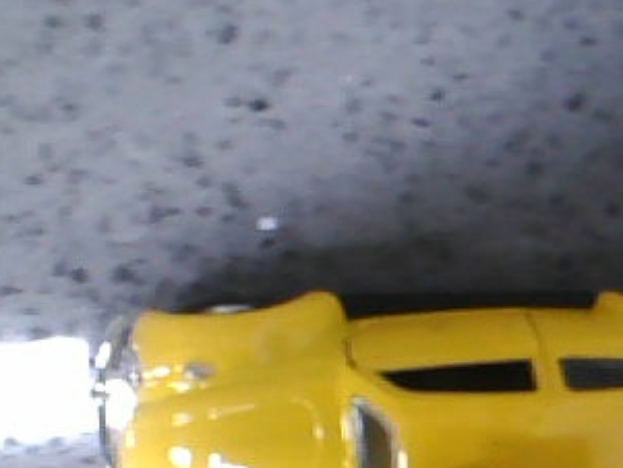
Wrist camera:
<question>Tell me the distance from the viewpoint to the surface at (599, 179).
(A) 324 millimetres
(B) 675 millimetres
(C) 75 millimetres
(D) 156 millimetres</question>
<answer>D</answer>
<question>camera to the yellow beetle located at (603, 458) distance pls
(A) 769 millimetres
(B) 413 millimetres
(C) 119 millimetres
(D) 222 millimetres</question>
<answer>C</answer>
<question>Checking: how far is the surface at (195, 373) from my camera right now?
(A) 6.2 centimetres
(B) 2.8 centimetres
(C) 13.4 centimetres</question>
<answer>C</answer>
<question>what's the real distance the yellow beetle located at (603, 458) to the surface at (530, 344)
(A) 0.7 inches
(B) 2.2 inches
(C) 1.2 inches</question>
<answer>A</answer>
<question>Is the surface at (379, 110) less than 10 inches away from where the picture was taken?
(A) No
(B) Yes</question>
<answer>B</answer>
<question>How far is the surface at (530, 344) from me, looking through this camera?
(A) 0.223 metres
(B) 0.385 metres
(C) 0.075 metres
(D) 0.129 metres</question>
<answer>D</answer>
